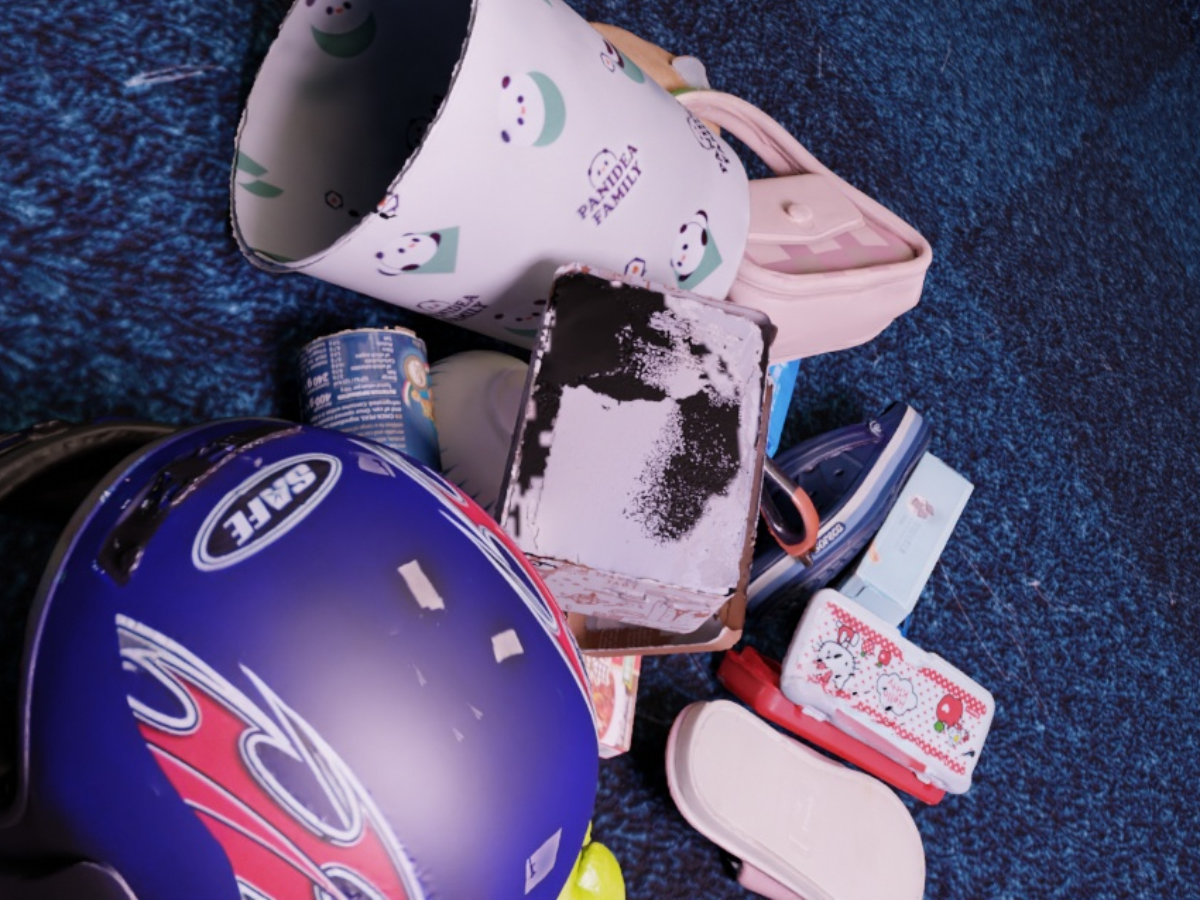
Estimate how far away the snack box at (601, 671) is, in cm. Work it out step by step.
Endpoints: (547, 565), (611, 758)
Physical size: about 13.0 cm
Size in the image = sqrt((611 - 547)^2 + (758 - 565)^2) = 203 px
Focal length: about 1300 px
Distance = focal length * physical size / size in the image = 1300 * 13.0 / 203 = 83.3 cm
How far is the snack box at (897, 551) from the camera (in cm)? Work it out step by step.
Endpoints: (956, 471), (866, 609)
Physical size: about 12.7 cm
Size in the image = sqrt((956 - 866)^2 + (609 - 471)^2) = 165 px
Distance = focal length * physical size / size in the image = 1300 * 12.7 / 165 = 100.1 cm
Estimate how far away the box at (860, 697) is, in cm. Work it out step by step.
Endpoints: (725, 655), (967, 790)
Physical size: about 19.8 cm
Size in the image = sqrt((967 - 725)^2 + (790 - 655)^2) = 277 px
Distance = focal length * physical size / size in the image = 1300 * 19.8 / 277 = 92.9 cm
